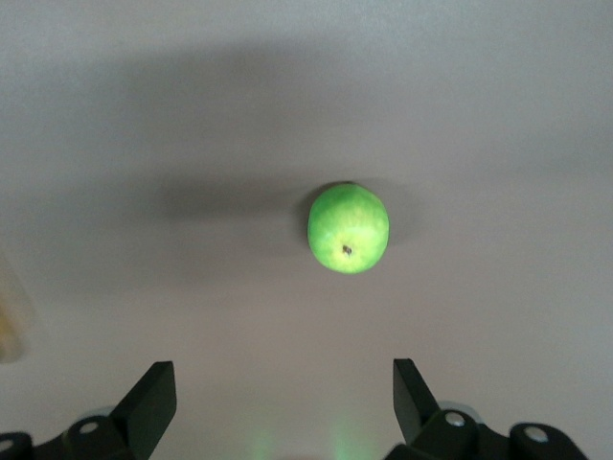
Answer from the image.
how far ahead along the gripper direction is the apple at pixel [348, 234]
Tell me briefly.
Around 17.0 centimeters forward.

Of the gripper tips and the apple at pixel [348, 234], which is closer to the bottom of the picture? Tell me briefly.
The gripper tips are closer to the bottom edge than the apple at pixel [348, 234].

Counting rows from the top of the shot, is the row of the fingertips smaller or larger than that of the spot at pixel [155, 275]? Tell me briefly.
The row number is larger for the fingertips.

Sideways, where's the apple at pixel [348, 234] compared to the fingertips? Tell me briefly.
Roughly 4.7 centimeters to the right for the apple at pixel [348, 234].

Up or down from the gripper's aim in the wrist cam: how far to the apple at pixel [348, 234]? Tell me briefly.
3.8 centimeters up.

